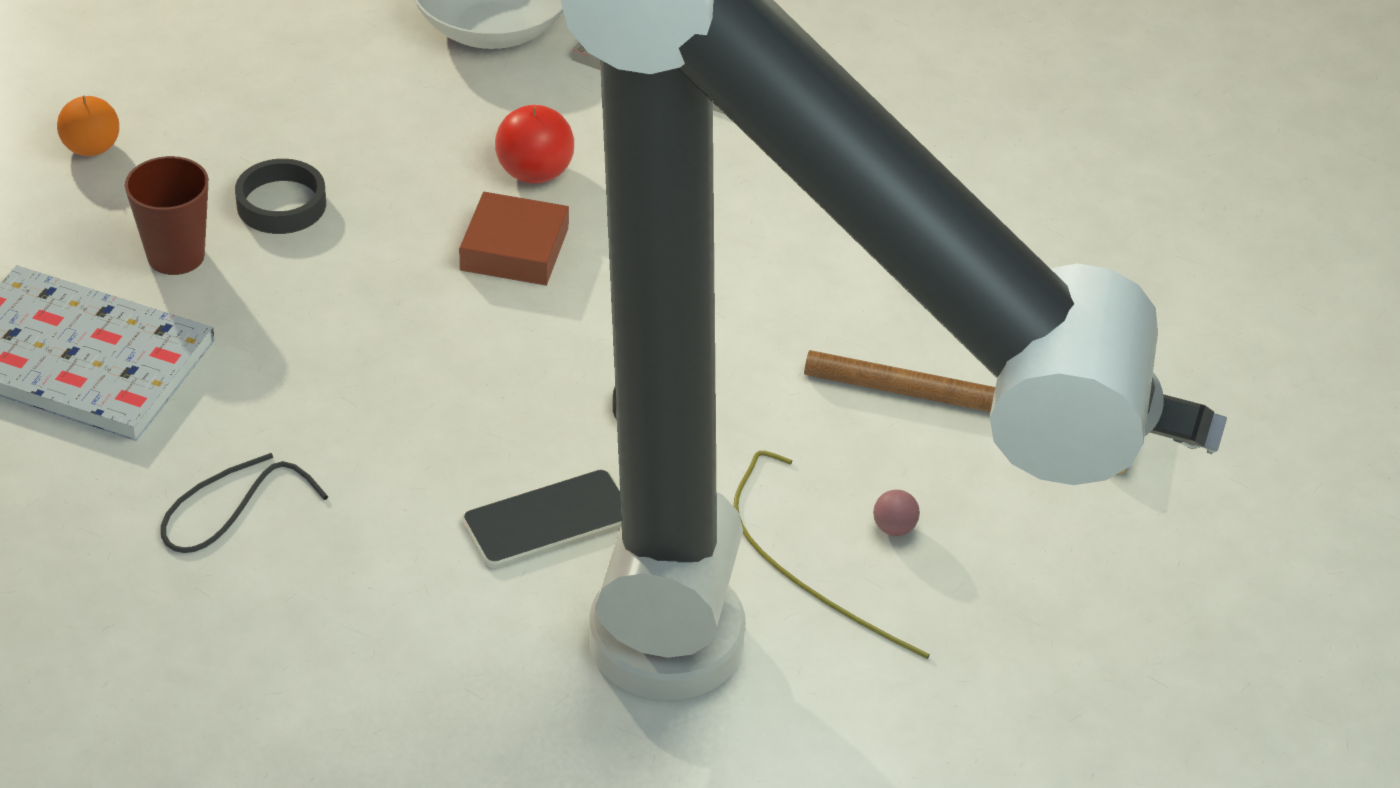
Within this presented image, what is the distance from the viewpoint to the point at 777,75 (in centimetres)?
180.5

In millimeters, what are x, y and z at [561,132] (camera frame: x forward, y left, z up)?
(2745, 143, 270)

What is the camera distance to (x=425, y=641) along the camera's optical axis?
2.337 meters

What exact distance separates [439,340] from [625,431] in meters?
0.522

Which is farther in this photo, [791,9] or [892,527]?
[791,9]

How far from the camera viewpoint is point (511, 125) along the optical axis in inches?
107.95

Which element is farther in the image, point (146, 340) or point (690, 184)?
point (146, 340)

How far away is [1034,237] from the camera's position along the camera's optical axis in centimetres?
275.9

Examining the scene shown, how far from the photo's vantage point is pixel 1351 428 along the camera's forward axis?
8.457 feet

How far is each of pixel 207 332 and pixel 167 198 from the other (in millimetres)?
174

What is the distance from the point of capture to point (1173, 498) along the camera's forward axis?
250.1 cm

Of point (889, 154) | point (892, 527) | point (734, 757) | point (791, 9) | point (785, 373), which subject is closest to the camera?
point (889, 154)

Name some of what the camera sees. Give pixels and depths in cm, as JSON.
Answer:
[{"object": "cup", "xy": [170, 212], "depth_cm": 258.9}, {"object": "phone", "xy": [545, 518], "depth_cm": 243.7}]

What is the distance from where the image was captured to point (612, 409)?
2552 millimetres

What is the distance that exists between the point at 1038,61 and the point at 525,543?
0.926 m

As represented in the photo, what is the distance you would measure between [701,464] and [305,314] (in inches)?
24.85

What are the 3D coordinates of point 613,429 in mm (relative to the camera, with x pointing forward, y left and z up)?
(2533, 82, -34)

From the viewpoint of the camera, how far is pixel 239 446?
2.496 m
